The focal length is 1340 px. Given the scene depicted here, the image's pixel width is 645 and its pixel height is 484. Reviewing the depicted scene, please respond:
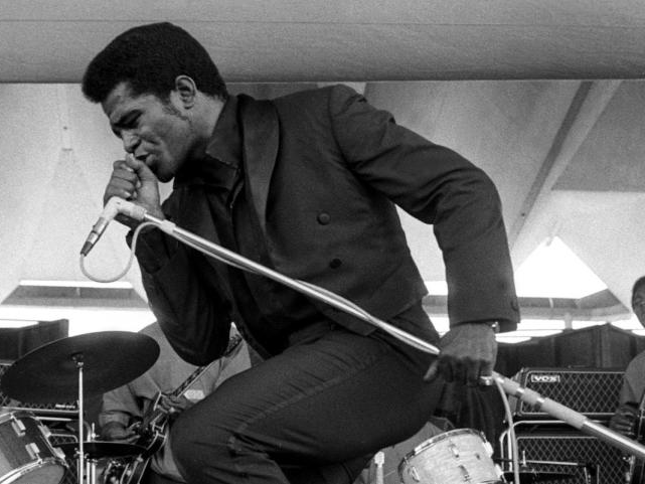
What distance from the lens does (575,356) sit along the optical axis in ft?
33.0

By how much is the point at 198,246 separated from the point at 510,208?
9676mm

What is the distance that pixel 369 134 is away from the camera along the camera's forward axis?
9.91ft

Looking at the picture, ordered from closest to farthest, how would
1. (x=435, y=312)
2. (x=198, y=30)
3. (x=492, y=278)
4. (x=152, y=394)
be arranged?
(x=492, y=278), (x=198, y=30), (x=152, y=394), (x=435, y=312)

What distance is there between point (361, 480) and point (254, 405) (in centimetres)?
495

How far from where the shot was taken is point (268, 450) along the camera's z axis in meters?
2.72

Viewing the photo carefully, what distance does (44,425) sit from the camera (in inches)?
290

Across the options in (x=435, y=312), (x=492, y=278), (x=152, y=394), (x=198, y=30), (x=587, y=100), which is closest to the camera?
(x=492, y=278)

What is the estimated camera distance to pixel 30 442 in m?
6.34

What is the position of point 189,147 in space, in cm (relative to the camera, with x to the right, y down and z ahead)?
(-31, -22, 314)

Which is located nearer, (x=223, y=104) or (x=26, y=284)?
(x=223, y=104)

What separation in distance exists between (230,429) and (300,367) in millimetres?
211

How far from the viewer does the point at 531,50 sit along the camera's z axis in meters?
6.20

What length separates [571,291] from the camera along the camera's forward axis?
13701mm

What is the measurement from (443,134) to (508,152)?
0.71 m

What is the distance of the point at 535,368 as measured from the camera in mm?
8656

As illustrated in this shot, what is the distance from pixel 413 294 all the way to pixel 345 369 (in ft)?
0.96

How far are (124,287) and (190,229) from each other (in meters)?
9.88

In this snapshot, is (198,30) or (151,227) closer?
(151,227)

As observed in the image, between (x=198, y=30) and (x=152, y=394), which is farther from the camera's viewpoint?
(x=152, y=394)

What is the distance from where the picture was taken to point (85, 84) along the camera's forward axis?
10.5 feet

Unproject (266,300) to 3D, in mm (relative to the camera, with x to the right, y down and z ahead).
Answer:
(-128, 133, 3036)

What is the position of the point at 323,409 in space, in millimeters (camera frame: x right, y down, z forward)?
(2, 344, 2754)
